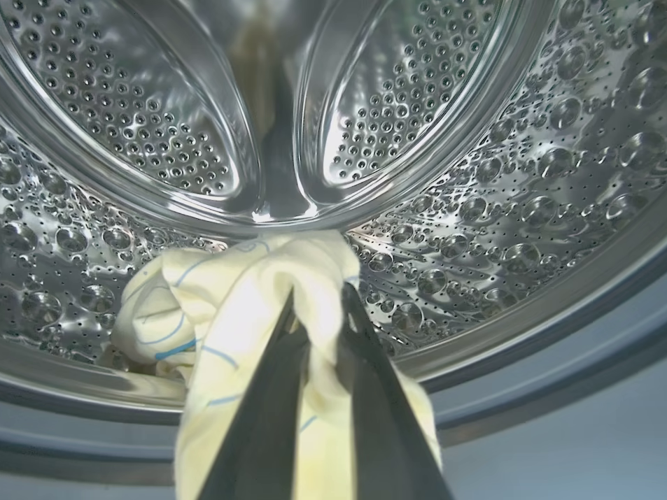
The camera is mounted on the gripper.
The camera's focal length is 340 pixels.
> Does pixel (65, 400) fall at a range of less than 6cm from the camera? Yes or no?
no
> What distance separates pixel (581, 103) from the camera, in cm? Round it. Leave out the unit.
27
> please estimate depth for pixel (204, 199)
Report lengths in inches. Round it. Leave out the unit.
16
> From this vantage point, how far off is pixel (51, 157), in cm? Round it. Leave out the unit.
31
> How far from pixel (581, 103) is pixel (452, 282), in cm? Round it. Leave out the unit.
18
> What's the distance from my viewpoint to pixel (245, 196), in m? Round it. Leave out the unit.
0.41
